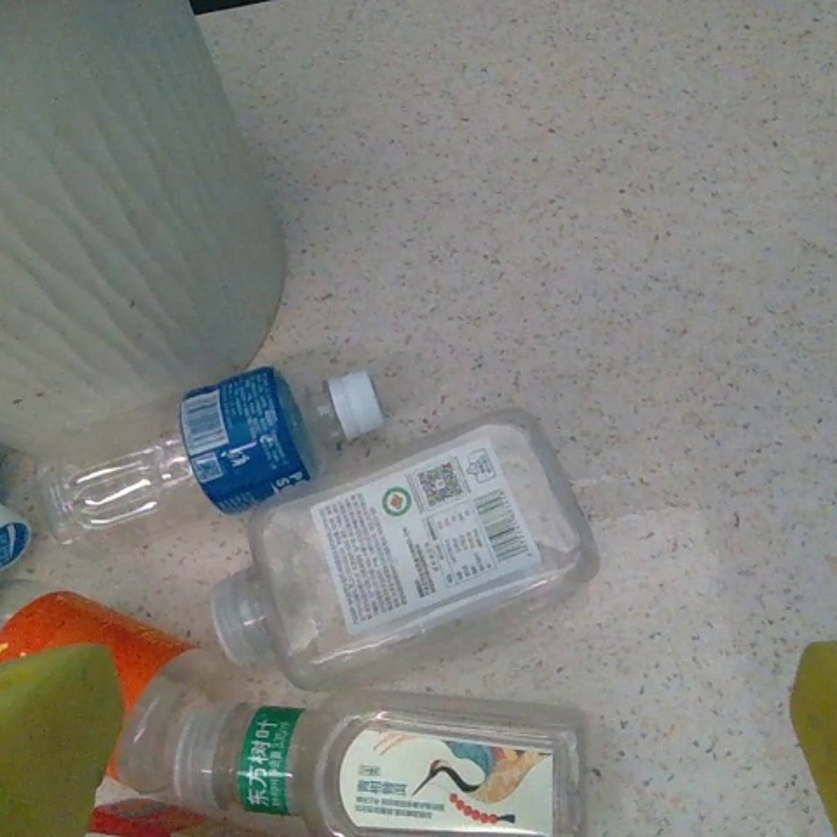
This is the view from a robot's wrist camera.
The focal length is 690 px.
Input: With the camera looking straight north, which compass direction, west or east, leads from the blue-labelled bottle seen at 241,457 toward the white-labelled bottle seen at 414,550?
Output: east
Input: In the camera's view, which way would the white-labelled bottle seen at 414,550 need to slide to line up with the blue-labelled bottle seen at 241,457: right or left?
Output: left
